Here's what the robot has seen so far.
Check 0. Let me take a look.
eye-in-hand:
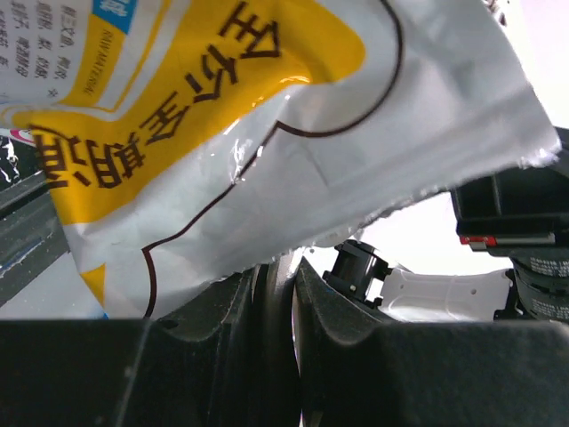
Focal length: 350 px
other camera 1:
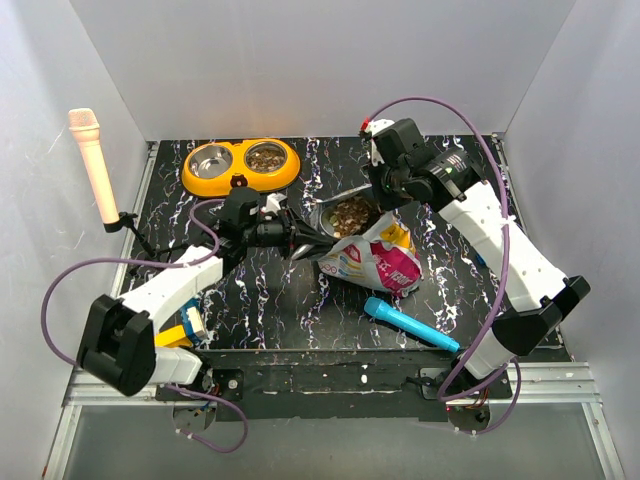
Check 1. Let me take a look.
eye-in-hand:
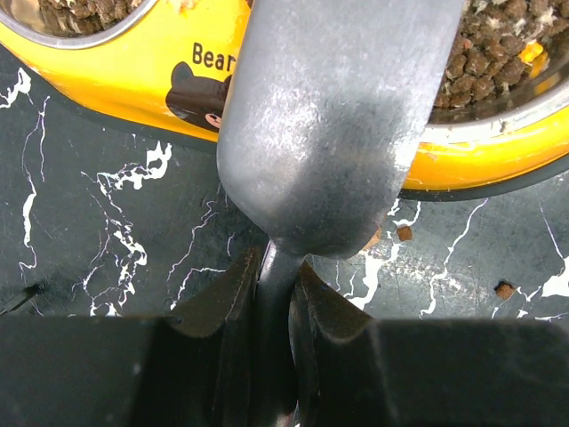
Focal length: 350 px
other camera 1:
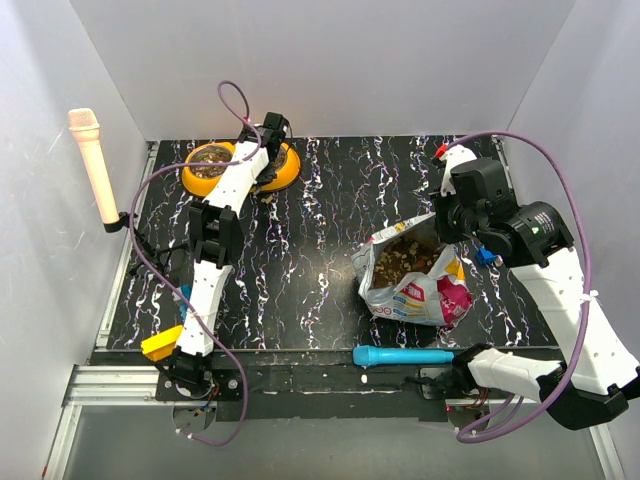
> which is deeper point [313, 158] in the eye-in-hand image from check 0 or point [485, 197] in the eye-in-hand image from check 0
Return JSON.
{"estimate": "point [485, 197] in the eye-in-hand image from check 0"}
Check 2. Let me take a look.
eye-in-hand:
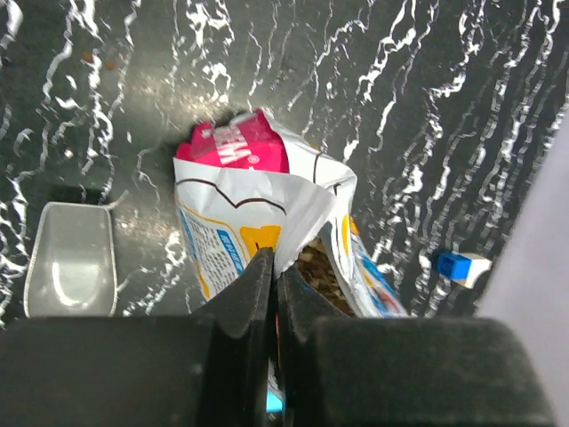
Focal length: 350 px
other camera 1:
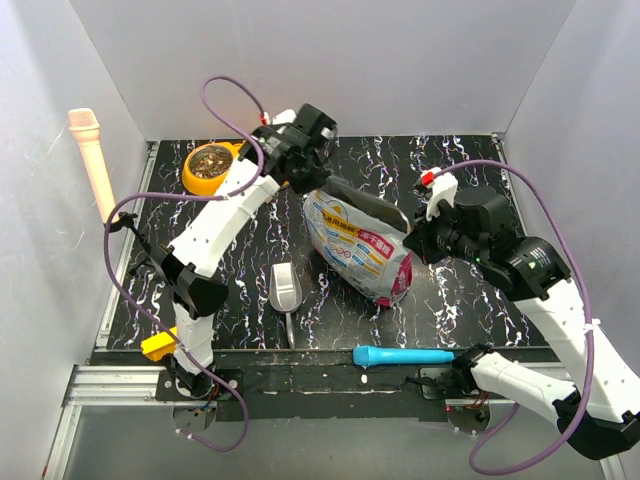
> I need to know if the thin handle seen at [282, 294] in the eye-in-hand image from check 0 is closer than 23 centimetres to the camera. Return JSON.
{"estimate": true}
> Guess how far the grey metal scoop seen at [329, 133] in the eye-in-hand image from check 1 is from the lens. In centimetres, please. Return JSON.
{"estimate_cm": 8.7}
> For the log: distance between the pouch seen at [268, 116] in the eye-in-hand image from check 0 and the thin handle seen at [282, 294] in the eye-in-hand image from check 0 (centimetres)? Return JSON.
{"estimate_cm": 5.1}
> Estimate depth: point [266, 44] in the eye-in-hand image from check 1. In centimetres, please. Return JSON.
{"estimate_cm": 8.8}
